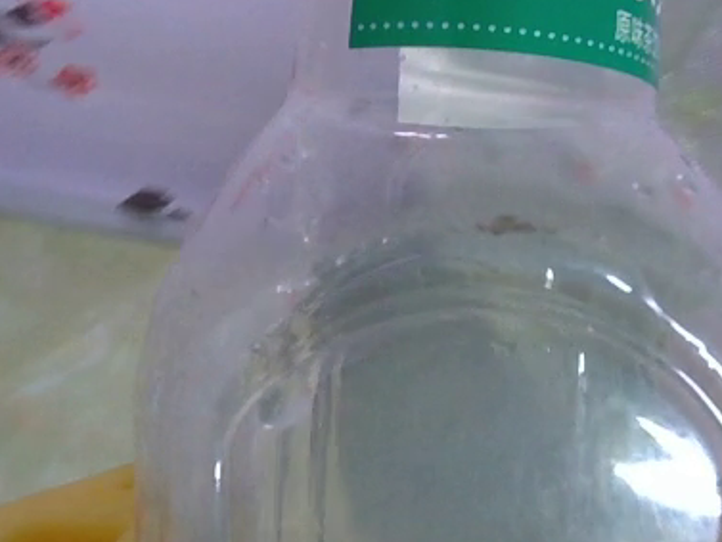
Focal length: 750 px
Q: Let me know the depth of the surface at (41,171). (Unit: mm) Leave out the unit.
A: 492
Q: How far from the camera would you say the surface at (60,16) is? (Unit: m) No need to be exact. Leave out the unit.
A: 0.41
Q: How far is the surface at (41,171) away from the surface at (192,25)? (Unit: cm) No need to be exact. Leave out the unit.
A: 15
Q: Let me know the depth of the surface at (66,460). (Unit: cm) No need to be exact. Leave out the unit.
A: 39
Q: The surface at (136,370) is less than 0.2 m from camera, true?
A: no
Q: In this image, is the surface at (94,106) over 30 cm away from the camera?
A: yes
